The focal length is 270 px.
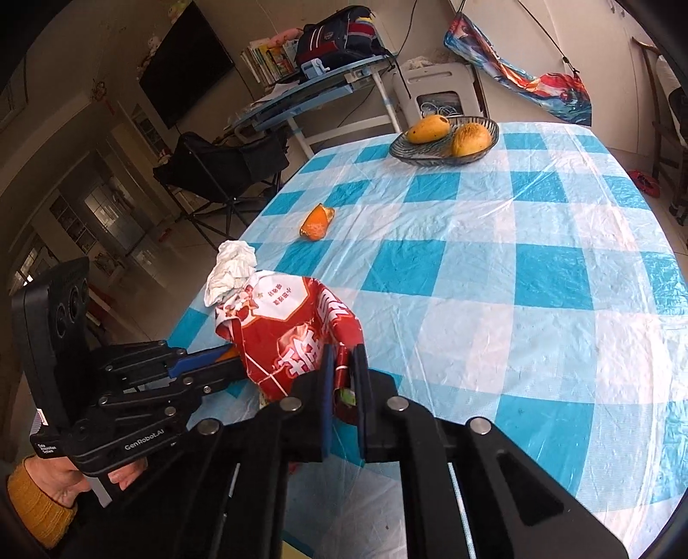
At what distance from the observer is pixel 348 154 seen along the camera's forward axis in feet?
1.293

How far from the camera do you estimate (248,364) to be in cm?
14.1

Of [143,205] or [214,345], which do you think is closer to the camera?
[214,345]

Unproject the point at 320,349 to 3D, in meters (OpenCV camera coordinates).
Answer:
(-0.013, 0.034, 0.143)

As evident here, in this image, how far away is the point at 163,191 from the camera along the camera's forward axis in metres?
2.945

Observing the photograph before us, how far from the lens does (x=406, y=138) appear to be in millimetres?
321

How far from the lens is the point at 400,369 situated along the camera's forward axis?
0.462 ft

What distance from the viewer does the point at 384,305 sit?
17.6 cm

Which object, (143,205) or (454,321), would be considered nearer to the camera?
(454,321)

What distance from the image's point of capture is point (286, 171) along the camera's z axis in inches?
56.85

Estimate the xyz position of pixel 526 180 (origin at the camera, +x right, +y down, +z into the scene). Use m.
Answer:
(0.174, -0.102, 0.191)

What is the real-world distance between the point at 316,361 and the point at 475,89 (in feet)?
3.908

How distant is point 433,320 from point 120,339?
2.392m

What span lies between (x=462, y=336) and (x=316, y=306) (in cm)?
8.7

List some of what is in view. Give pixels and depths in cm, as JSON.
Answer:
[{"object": "tablecloth", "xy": [537, 302], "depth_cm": 12.5}]

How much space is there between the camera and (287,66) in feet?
3.397

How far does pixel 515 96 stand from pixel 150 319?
94.68 inches

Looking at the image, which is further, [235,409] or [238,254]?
[238,254]
